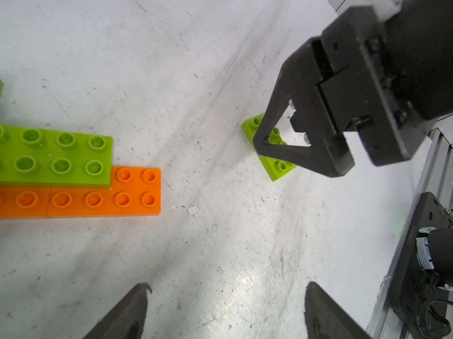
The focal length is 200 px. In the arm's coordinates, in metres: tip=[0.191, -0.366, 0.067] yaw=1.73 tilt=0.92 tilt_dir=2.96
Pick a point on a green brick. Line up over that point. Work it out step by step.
Green brick: pixel (18, 156)
Where the gripper would land: (187, 281)
Gap right in the picture ≈ -0.101 m
Gap up in the picture ≈ 0.060 m
Picture right, in the arm's axes = (cos(yaw), sin(yaw)) = (cos(1.73), sin(1.73)) = (-0.159, 0.987)
Picture up, in the arm's axes = (-sin(yaw), cos(yaw)) = (-0.987, -0.159)
Move = gap right × picture right + gap up × picture up = -0.101 × (-0.159, 0.987) + 0.060 × (-0.987, -0.159) = (-0.043, -0.109) m
Target = tip + move = (0.191, -0.366) + (-0.043, -0.109) = (0.148, -0.475) m
Length of the move = √((-0.043)² + (-0.109)²) = 0.117 m
Lined up already (within 0.02 m)? 0.117 ≥ 0.02, so no
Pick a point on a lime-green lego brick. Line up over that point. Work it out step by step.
Lime-green lego brick: pixel (278, 167)
Where the gripper would land: (187, 281)
Gap right in the picture ≈ 0.078 m
Gap up in the picture ≈ 0.087 m
Picture right, in the arm's axes = (cos(yaw), sin(yaw)) = (cos(1.73), sin(1.73)) = (-0.159, 0.987)
Picture up, in the arm's axes = (-sin(yaw), cos(yaw)) = (-0.987, -0.159)
Move = gap right × picture right + gap up × picture up = 0.078 × (-0.159, 0.987) + 0.087 × (-0.987, -0.159) = (-0.098, 0.063) m
Target = tip + move = (0.191, -0.366) + (-0.098, 0.063) = (0.093, -0.303) m
Length of the move = √((-0.098)² + 0.063²) = 0.117 m
Lined up already (within 0.02 m)? 0.117 ≥ 0.02, so no
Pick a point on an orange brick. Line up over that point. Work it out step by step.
Orange brick: pixel (132, 196)
Where the gripper would land: (187, 281)
Gap right in the picture ≈ -0.043 m
Gap up in the picture ≈ 0.047 m
Picture right, in the arm's axes = (cos(yaw), sin(yaw)) = (cos(1.73), sin(1.73)) = (-0.159, 0.987)
Picture up, in the arm's axes = (-sin(yaw), cos(yaw)) = (-0.987, -0.159)
Move = gap right × picture right + gap up × picture up = -0.043 × (-0.159, 0.987) + 0.047 × (-0.987, -0.159) = (-0.040, -0.050) m
Target = tip + move = (0.191, -0.366) + (-0.040, -0.050) = (0.151, -0.416) m
Length of the move = √((-0.040)² + (-0.050)²) = 0.064 m
Lined up already (within 0.02 m)? 0.064 ≥ 0.02, so no
